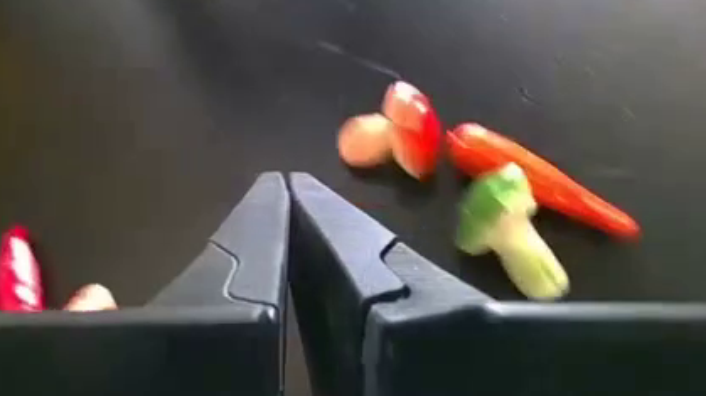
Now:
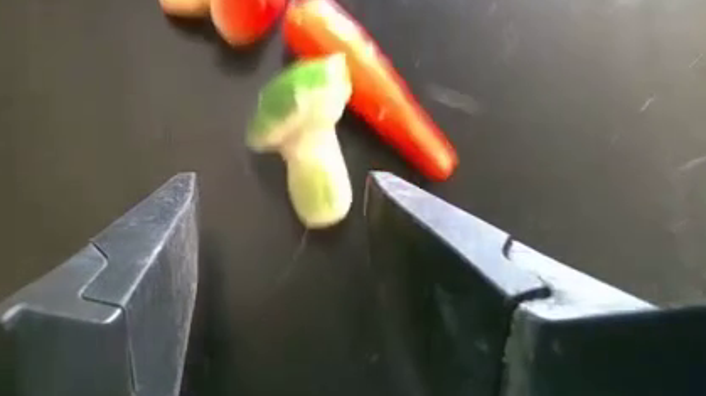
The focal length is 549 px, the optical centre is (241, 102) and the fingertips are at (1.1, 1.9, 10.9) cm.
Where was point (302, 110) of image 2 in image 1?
[510, 209]
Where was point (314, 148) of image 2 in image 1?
[524, 239]
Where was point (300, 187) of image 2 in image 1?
[521, 273]
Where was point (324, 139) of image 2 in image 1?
[528, 230]
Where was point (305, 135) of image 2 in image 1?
[514, 230]
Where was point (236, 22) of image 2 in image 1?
[416, 159]
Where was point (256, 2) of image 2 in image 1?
[425, 140]
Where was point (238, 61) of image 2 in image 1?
[419, 191]
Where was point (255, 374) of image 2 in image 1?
out of view
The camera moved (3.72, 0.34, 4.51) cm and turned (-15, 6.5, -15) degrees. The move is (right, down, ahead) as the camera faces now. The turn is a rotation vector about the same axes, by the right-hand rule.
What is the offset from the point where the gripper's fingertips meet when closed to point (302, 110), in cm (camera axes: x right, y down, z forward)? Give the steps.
Match in image 1: (510, 209)
Lens distortion: small
With the camera's turn undone = (510, 209) rotated by (15, -6.5, 15) degrees = (415, 117)
Shift in x = 415 - 302 = 113 px
Pixels from centre = 415 - 241 = 174 px
Depth = (focal length * move right - pixels from centre * move ahead) / shift = (549 * 3.72 - 174 * 4.51) / 113 = (2042.28 - 784.74) / 113 = 1257.54 / 113 = 11.1 cm
Right of the camera = (x - centre x) * depth / focal length = (302 - 241) * 11.1 / 549 = 1.2 cm
Down from the camera = (y - centre y) * depth / focal length = (110 - 102) * 11.1 / 549 = 0.2 cm
From the fingertips = (right, down, depth) - fingertips = (1.2, 0.2, 11.1) - (1.1, 1.9, 10.9) = (0.1, -1.7, 0.2) cm
Is that point where the fingertips would close? maybe
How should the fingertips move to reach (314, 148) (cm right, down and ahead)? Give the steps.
Match in image 1: (524, 239)
Lens distortion: small
With the camera's turn undone = (524, 239) rotated by (15, -6.5, 15) degrees = (417, 146)
Shift in x = 417 - 314 = 103 px
Pixels from centre = 417 - 241 = 176 px
Depth = (focal length * move right - pixels from centre * move ahead) / shift = (549 * 3.72 - 176 * 4.51) / 103 = (2042.28 - 793.76) / 103 = 1248.52 / 103 = 12.1 cm
Right of the camera = (x - centre x) * depth / focal length = (314 - 241) * 12.1 / 549 = 1.6 cm
Down from the camera = (y - centre y) * depth / focal length = (148 - 102) * 12.1 / 549 = 1.0 cm
From the fingertips = (right, down, depth) - fingertips = (1.6, 1.0, 12.1) - (1.1, 1.9, 10.9) = (0.5, -0.9, 1.2) cm
Is that point where the fingertips would close? maybe
